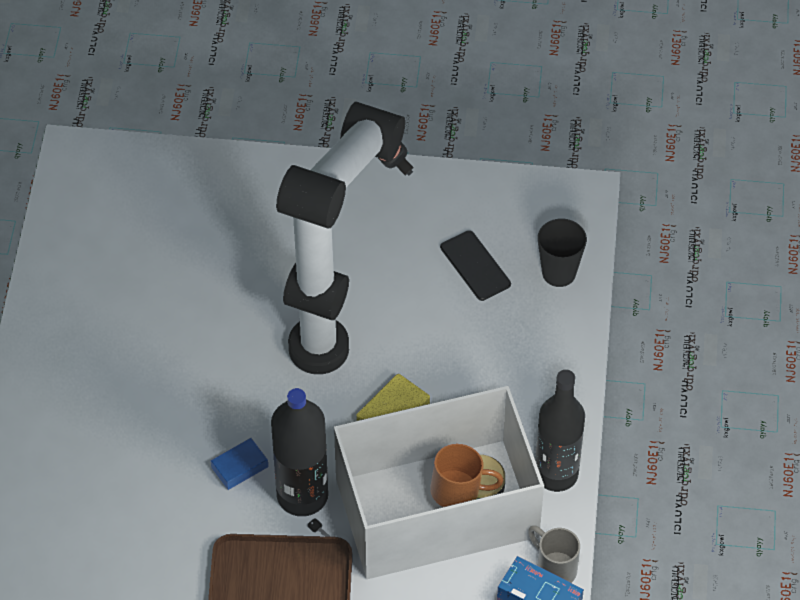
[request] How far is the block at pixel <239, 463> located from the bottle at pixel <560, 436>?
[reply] 0.56 metres
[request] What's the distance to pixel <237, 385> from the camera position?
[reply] 4.49 metres
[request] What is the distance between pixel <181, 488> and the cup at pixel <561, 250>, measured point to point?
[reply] 0.81 metres
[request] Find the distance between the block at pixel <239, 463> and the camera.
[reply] 4.37 metres
